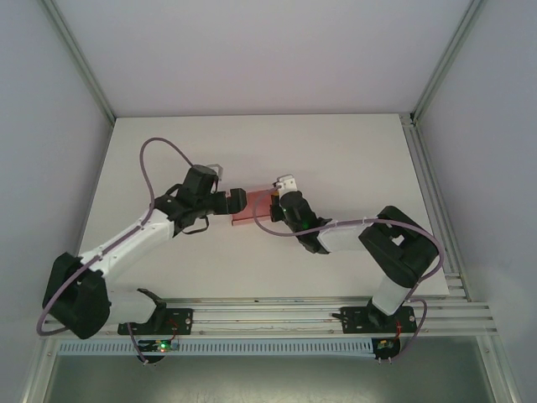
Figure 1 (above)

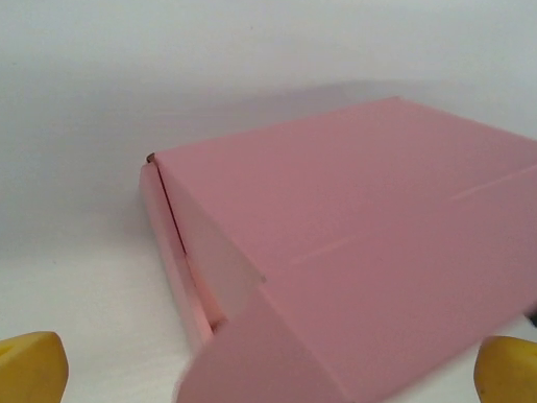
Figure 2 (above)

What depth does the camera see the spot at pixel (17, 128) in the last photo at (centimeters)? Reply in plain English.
19.6 cm or so.
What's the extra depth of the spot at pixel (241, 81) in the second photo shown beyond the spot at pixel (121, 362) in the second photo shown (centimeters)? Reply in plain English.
It's 5.1 cm farther away.
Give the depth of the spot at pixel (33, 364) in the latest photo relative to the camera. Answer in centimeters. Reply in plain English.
That's 8.3 cm.
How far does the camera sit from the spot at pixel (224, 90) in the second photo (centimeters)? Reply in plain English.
The spot at pixel (224, 90) in the second photo sits about 24.1 cm away.
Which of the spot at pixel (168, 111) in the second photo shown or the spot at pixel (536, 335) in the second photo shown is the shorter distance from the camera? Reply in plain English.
The closer one is the spot at pixel (168, 111) in the second photo shown.
